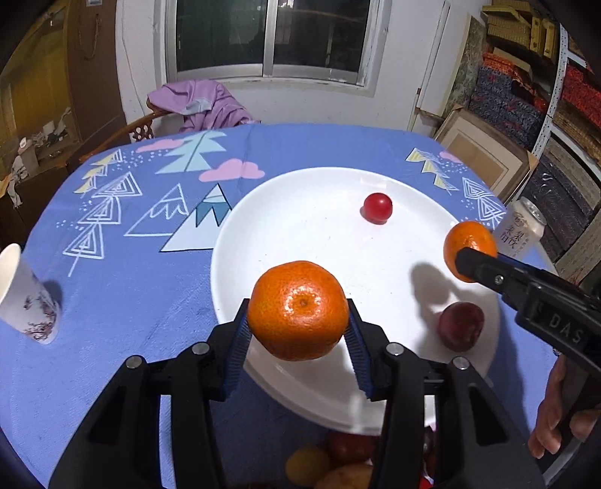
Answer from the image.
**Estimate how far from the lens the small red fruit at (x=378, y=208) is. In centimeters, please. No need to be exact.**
Maybe 23 cm.

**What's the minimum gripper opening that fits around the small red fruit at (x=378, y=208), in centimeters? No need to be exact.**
Around 3 cm, I'd say.

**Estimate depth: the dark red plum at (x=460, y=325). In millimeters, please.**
130 mm from the camera.

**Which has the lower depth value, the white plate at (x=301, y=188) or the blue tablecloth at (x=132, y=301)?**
That would be the blue tablecloth.

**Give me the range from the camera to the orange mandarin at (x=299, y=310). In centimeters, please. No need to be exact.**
The depth is 9 cm.

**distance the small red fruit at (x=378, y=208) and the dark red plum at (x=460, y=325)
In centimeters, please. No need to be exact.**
Straight line: 14 cm.

